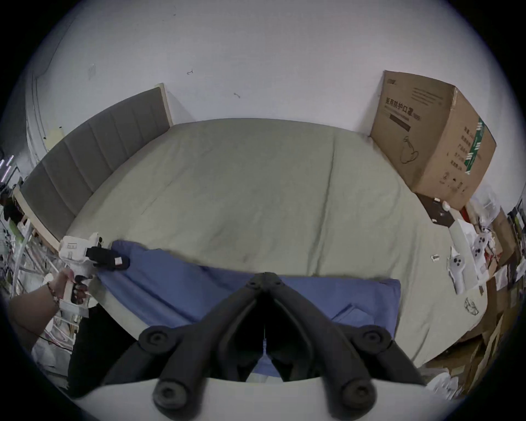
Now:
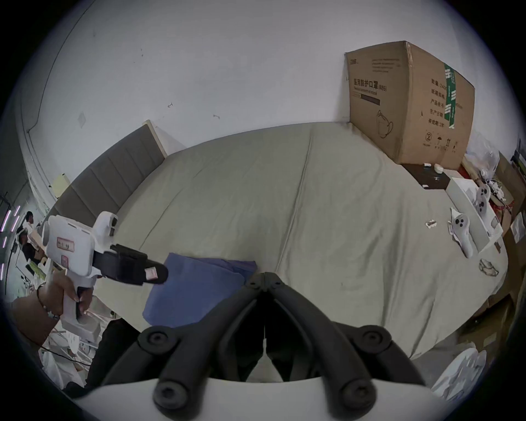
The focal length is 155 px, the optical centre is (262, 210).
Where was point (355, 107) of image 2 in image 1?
[380, 124]
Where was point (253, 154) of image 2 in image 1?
[274, 145]
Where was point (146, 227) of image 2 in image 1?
[140, 202]
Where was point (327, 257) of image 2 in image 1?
[353, 276]
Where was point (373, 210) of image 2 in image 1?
[392, 234]
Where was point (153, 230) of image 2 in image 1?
[149, 208]
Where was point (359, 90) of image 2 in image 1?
[389, 109]
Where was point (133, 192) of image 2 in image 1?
[130, 158]
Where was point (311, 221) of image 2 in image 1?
[339, 235]
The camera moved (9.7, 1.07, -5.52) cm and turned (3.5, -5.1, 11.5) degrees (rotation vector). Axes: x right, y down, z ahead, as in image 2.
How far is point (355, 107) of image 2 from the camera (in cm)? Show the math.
Same point in image 1: (380, 124)
Lens distortion: too large to triangulate
Depth by eye ≈ 72.3 cm
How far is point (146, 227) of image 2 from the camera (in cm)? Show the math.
Same point in image 1: (140, 202)
Lens distortion: too large to triangulate
Depth by eye ≈ 49.3 cm
